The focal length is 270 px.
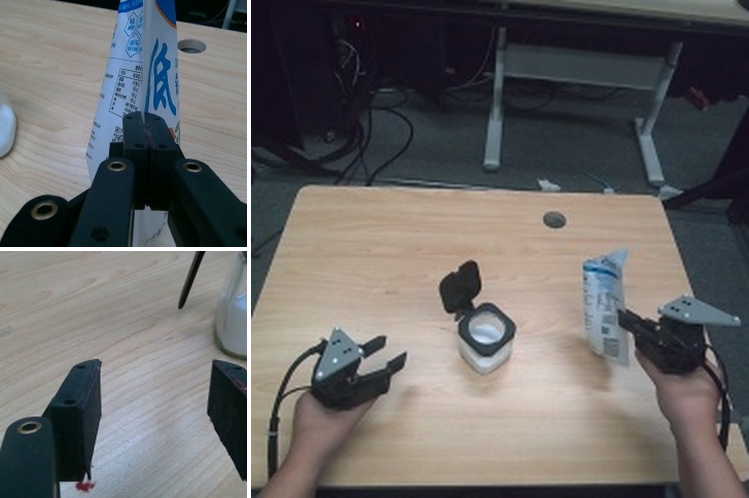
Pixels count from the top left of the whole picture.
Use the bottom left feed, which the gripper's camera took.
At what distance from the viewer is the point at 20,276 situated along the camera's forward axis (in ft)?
0.890

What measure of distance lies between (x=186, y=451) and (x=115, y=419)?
42 millimetres

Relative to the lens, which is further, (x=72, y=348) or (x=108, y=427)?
(x=72, y=348)

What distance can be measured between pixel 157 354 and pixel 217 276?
151 millimetres

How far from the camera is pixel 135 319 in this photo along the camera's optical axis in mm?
228

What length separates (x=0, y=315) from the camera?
0.224 meters

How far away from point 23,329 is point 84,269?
11.5cm

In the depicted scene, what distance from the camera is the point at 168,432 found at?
0.153 m

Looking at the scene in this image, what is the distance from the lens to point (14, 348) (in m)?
0.197

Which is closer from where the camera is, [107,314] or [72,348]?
[72,348]

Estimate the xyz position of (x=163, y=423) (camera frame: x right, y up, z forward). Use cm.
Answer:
(2.3, -2.8, 15.7)

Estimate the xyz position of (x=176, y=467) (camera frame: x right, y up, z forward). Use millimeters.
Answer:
(27, -47, 139)

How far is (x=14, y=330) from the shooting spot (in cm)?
21.1

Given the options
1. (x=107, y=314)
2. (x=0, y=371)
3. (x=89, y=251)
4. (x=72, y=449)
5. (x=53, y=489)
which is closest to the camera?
(x=53, y=489)

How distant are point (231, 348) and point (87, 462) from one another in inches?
5.94

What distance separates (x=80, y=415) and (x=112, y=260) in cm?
27.4

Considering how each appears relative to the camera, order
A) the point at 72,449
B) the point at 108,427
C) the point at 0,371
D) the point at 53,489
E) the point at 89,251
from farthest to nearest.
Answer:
the point at 89,251 → the point at 0,371 → the point at 108,427 → the point at 72,449 → the point at 53,489

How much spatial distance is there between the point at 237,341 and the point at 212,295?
0.091 meters

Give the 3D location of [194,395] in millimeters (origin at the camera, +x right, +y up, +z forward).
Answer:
(45, -13, 172)

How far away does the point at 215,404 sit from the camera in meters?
0.098

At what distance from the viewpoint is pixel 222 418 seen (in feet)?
0.302

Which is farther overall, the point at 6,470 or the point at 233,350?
the point at 233,350

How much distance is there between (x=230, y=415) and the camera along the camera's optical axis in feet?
0.283
